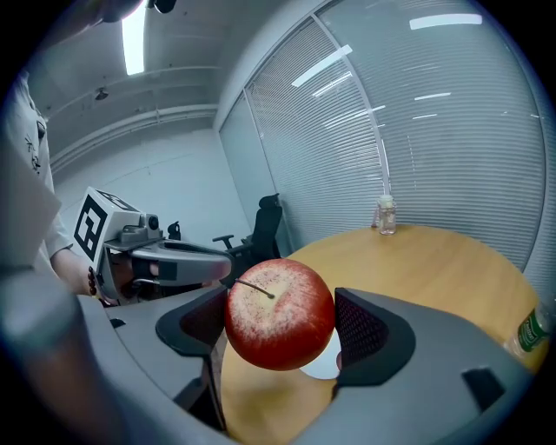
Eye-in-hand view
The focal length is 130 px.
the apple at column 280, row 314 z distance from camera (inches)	2.3
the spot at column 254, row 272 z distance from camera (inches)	3.2
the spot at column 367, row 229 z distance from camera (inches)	24.3
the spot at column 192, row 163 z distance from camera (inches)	71.0
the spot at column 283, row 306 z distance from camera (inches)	2.4
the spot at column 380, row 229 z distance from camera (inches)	21.0
